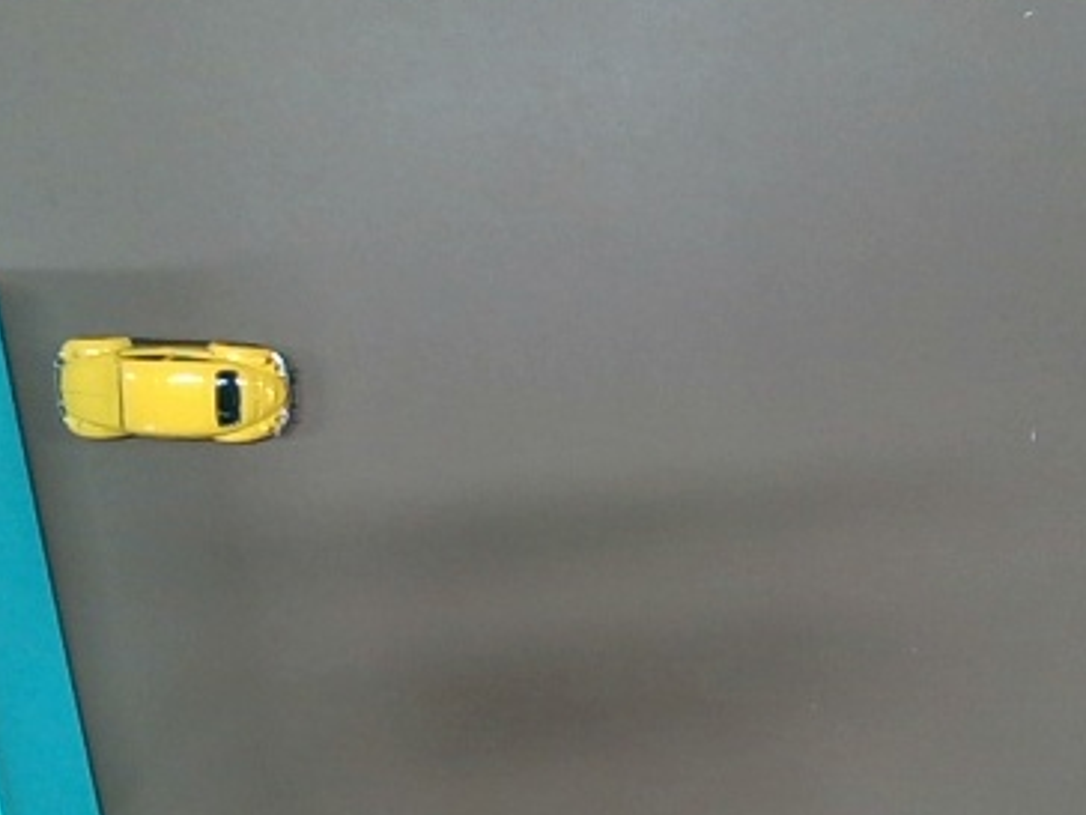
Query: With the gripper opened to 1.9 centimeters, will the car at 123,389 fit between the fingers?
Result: no
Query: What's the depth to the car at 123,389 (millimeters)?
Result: The depth is 514 millimeters.
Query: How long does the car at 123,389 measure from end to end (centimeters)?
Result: It's about 10.6 centimeters long.
